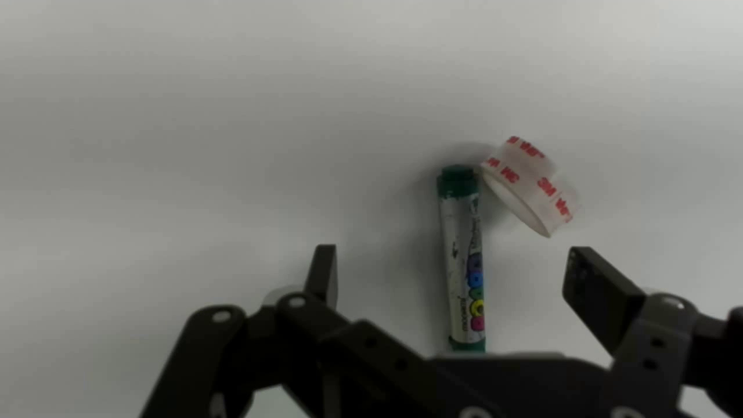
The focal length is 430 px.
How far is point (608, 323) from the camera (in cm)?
13.2
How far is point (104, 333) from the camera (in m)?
0.204
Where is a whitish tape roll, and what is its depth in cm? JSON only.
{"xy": [537, 193], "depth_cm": 16.7}
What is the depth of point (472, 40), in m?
0.190
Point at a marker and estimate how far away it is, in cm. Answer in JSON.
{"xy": [457, 192], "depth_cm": 18.7}
